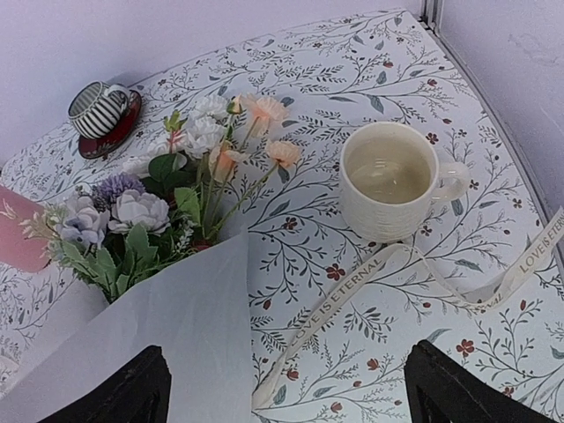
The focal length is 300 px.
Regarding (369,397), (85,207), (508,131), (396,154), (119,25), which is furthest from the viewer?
(119,25)

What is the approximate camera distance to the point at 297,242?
0.328 metres

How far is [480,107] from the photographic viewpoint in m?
0.342

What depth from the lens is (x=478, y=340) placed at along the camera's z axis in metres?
0.241

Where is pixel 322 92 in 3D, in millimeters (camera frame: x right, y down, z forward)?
(57, -169, 408)

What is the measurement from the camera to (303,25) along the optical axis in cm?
48.7

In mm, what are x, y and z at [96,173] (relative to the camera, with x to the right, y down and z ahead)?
(-331, -64, 458)

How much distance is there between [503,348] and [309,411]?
210 millimetres

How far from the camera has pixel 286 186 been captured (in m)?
0.359

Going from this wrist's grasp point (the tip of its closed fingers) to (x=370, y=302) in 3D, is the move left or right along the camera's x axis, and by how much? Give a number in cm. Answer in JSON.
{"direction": "right", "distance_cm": 8.6}

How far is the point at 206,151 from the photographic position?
35.4 centimetres

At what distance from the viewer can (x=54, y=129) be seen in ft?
1.884

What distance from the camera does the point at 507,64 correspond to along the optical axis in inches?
12.68

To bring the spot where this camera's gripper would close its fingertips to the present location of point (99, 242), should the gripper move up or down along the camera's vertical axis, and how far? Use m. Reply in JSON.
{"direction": "up", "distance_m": 0.024}

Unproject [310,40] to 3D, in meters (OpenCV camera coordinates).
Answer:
(0.047, -0.293, 0.464)

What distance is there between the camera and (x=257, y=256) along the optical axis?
331 millimetres

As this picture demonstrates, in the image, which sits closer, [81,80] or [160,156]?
[160,156]

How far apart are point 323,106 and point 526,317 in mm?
367

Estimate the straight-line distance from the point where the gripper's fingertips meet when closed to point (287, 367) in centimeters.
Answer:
21.2

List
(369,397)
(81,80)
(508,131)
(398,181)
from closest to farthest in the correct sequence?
(369,397), (398,181), (508,131), (81,80)

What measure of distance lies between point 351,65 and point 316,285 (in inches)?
12.98

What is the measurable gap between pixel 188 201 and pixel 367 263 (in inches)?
7.71

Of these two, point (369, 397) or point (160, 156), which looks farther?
point (160, 156)

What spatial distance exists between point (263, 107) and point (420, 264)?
0.877 feet

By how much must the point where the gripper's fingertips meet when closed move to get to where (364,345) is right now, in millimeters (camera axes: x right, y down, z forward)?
(78, 82, 175)

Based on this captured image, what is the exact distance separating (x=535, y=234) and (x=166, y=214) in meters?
0.402
